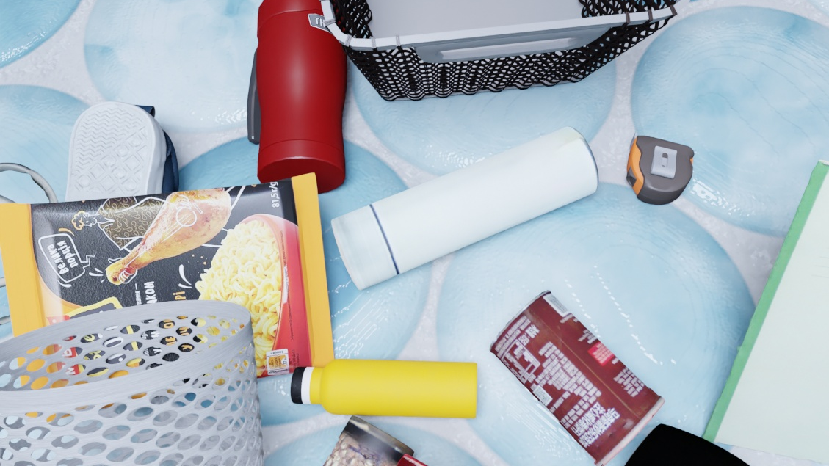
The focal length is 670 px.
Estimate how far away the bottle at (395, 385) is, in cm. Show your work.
Edge pixels: (290, 385), (477, 390)
Actual span across the view ≈ 14.7 cm
Span in pixels = √((477 - 290)² + (390 - 385)²) = 187 px
Distance from the camera = focal length × actual span / span in pixels = 670 × 14.7 / 187 = 52.7 cm
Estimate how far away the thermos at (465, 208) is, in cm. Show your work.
Edge pixels: (340, 257), (593, 156)
Actual span across the view ≈ 23.6 cm
Span in pixels = √((593 - 340)² + (257 - 156)²) = 272 px
Distance from the camera = focal length × actual span / span in pixels = 670 × 23.6 / 272 = 58.1 cm
